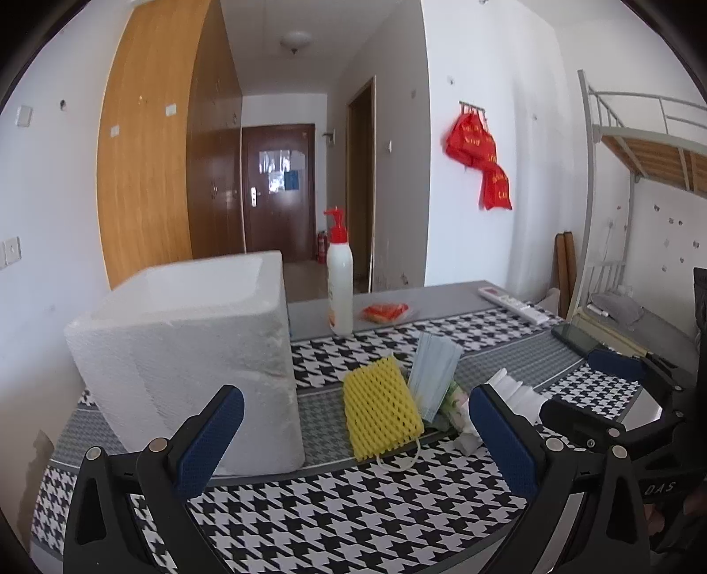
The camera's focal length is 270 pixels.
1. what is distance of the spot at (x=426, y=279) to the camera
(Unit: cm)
152.6
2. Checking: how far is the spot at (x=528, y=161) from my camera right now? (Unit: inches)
55.9
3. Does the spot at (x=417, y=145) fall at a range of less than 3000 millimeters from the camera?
yes
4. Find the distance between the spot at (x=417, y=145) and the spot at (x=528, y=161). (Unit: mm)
863
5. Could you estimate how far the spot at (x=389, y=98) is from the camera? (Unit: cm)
149.5
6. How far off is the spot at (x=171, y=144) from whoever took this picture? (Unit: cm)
92.7
